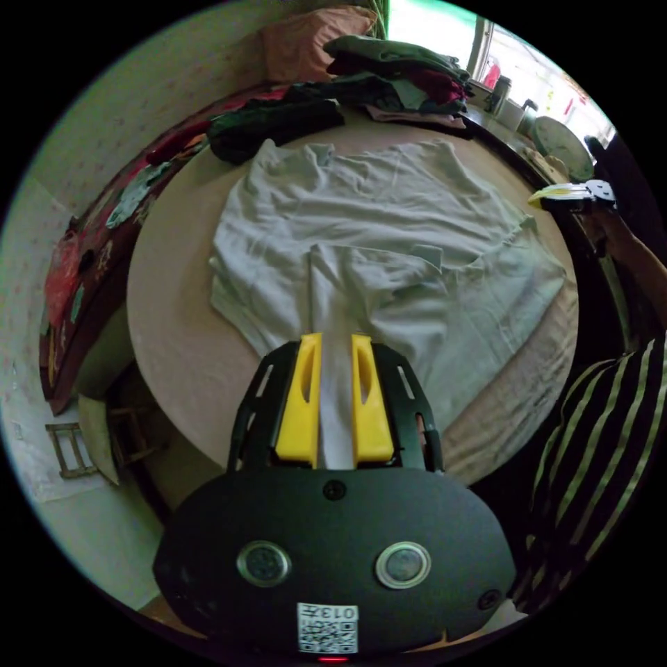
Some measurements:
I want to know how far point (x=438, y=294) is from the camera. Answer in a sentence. The image puts point (x=438, y=294) at a depth of 20.2 cm.
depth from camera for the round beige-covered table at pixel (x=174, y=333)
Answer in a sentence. From the lens, the round beige-covered table at pixel (x=174, y=333) is about 21.2 cm away.
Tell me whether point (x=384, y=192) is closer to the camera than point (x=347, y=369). No
